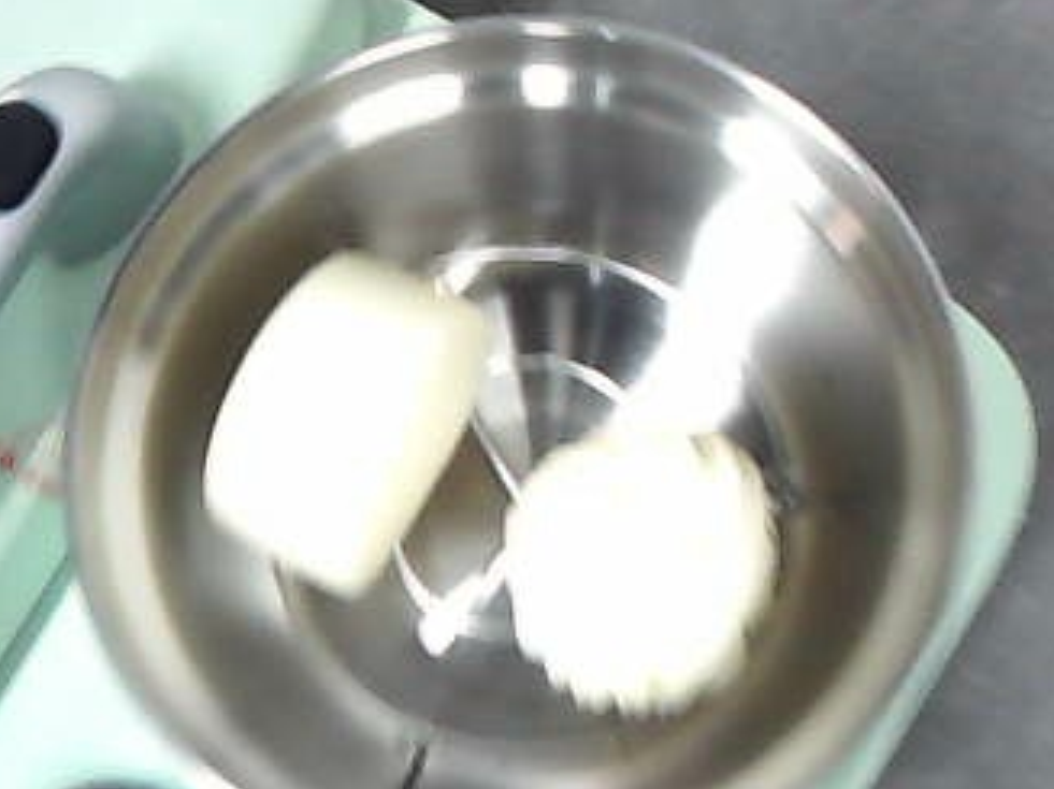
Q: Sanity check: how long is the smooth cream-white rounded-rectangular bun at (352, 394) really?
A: 5.7 cm
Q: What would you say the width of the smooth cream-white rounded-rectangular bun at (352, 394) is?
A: 4.0 cm
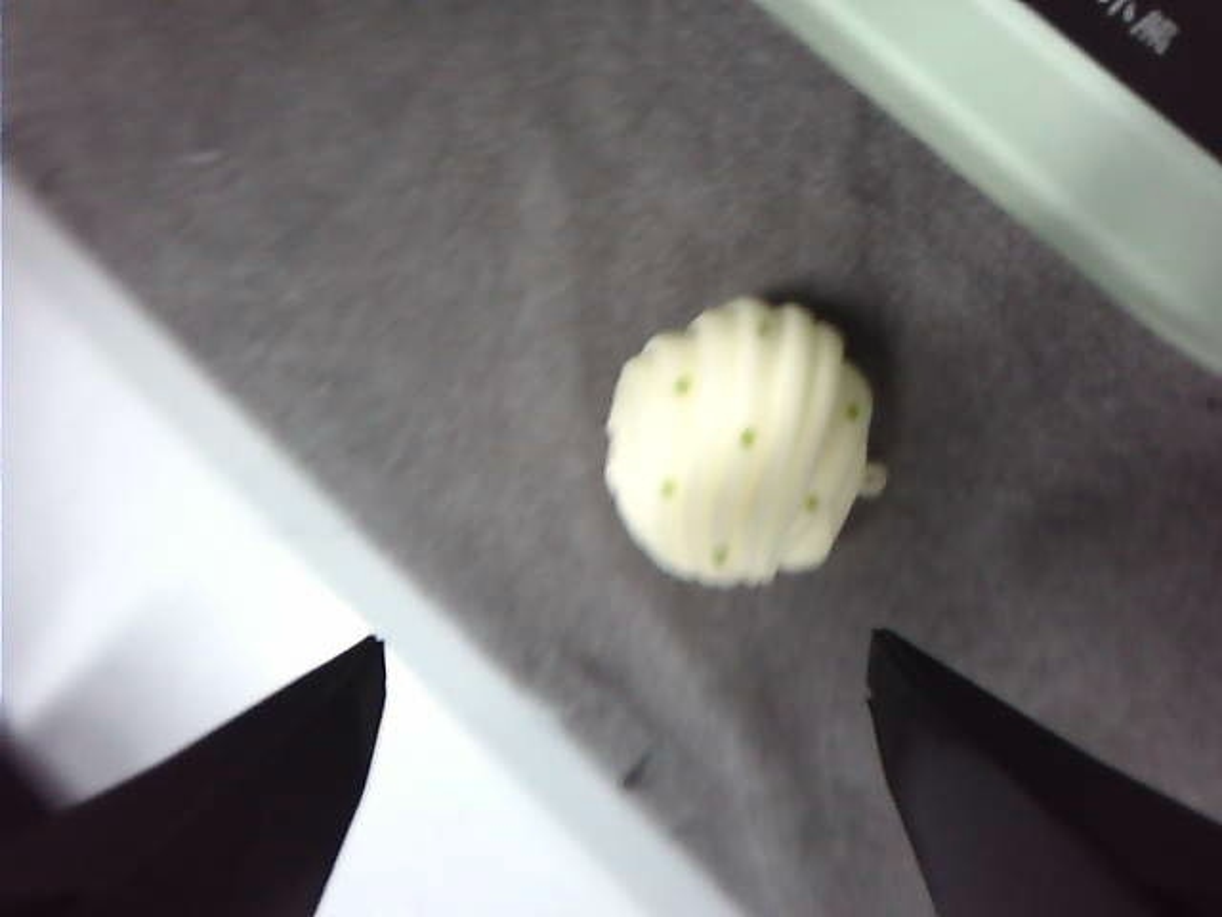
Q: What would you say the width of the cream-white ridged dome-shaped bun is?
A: 5.7 cm
